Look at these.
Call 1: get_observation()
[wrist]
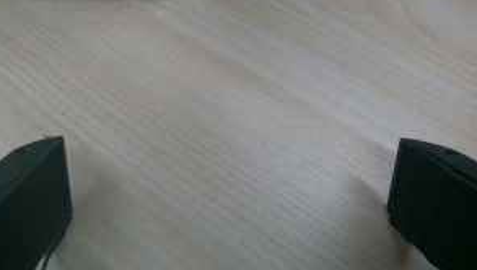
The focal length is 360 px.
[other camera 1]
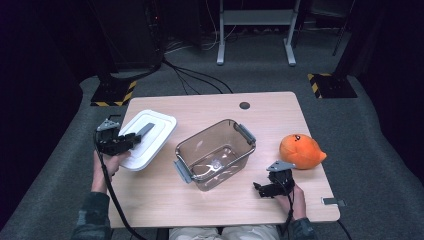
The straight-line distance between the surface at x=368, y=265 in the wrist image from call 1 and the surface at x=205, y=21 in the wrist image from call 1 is 9.6 centimeters.
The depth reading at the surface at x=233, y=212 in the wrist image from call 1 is 10.1 centimeters.
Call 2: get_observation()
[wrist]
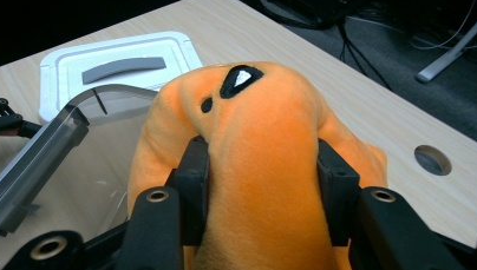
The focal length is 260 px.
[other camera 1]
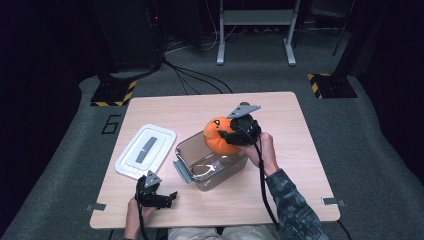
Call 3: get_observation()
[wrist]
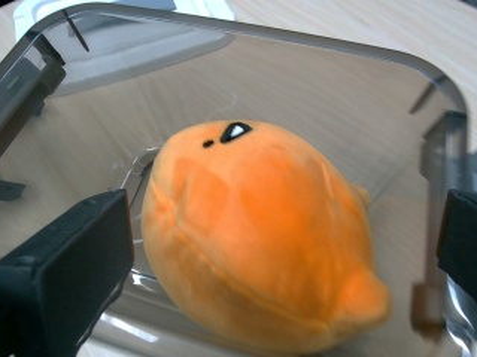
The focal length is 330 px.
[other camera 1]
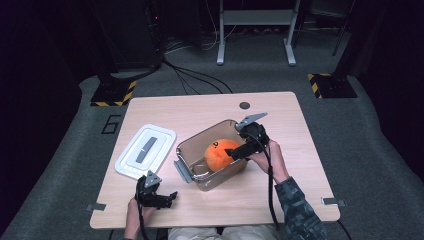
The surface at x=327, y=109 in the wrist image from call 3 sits 21.0 centimeters from the camera.
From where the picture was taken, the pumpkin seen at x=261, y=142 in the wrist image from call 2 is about 7.8 centimeters away.
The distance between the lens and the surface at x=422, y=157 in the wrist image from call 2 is 37.4 centimeters.
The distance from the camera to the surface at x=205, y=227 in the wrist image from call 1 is 9.9 centimeters.
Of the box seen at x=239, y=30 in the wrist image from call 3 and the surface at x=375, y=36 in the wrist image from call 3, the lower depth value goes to the box seen at x=239, y=30 in the wrist image from call 3.
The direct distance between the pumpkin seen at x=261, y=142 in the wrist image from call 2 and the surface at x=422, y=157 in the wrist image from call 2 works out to 39.5 centimeters.
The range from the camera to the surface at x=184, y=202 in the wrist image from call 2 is 7.2 centimeters.
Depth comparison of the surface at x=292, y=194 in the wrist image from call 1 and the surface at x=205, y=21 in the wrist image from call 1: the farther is the surface at x=205, y=21 in the wrist image from call 1.
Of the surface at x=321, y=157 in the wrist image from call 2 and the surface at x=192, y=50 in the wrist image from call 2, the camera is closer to the surface at x=321, y=157 in the wrist image from call 2.
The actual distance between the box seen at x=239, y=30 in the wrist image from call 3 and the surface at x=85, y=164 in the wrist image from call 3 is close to 19.6 centimeters.
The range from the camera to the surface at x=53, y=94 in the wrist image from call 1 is 11.1 centimeters.
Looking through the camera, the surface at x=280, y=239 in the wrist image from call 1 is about 10.0 centimeters away.
